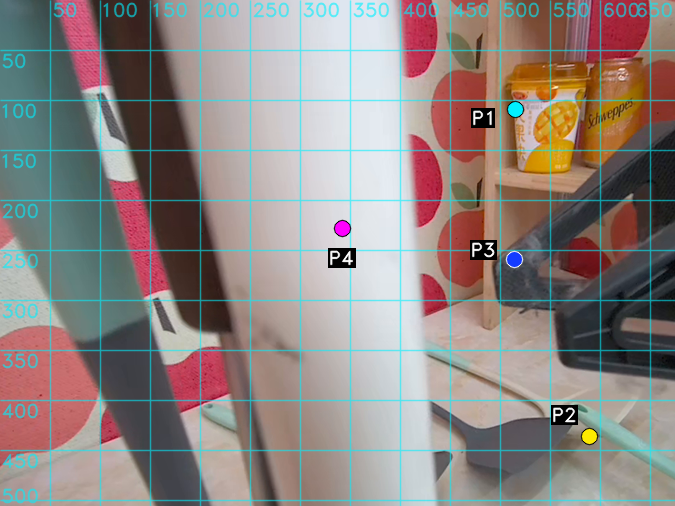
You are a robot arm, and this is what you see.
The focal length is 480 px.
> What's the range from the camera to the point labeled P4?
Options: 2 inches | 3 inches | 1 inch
2 inches
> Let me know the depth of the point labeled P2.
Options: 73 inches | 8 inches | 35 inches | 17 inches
17 inches
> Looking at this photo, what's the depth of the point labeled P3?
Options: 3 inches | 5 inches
5 inches
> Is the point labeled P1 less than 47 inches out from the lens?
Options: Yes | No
Yes
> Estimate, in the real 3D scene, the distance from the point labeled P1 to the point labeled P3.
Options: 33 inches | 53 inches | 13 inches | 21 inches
21 inches
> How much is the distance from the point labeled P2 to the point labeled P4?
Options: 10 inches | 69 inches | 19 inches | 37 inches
19 inches
